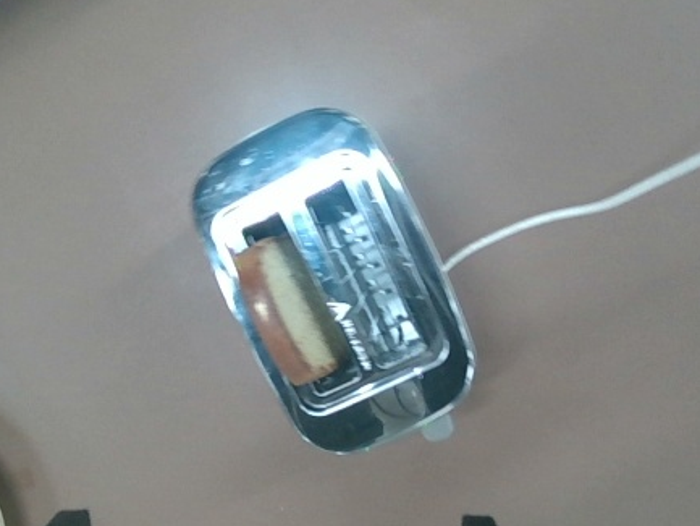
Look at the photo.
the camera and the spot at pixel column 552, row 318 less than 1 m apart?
Yes
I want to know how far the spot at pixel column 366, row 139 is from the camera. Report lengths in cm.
45.7 cm
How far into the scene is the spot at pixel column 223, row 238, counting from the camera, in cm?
47.1 cm
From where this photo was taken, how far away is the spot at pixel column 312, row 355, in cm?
43.8 cm
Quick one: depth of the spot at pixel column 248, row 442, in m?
0.664 m
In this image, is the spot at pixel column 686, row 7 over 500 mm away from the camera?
Yes
